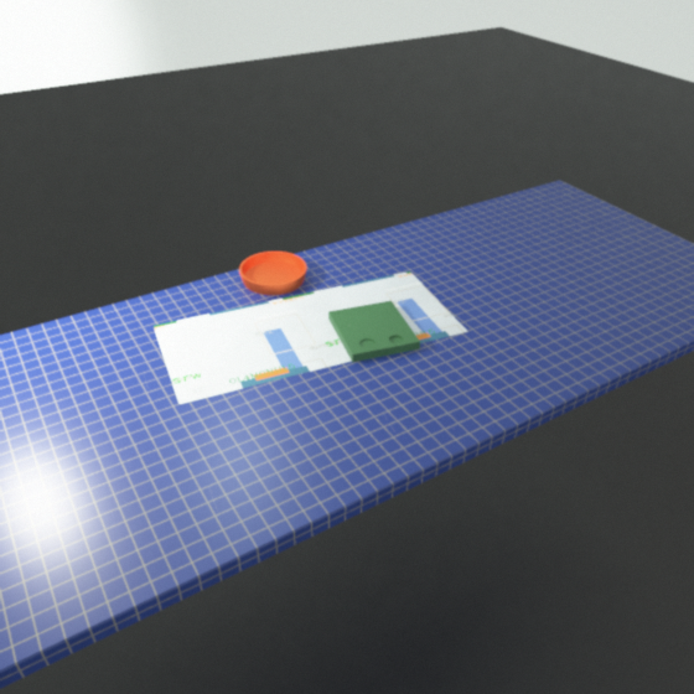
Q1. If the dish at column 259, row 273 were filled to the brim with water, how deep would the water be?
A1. 2cm

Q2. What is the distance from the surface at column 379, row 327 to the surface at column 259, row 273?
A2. 30cm

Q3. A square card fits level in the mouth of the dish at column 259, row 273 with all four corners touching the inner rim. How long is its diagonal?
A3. 12cm

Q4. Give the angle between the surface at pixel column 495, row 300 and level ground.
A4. 0 deg

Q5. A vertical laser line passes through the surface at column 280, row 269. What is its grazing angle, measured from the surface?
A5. 90 deg

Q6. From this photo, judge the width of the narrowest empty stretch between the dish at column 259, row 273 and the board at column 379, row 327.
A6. 11cm

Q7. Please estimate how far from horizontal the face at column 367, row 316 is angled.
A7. 0 deg

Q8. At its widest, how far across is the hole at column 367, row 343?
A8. 3cm

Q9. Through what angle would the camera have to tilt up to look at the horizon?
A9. 37 deg

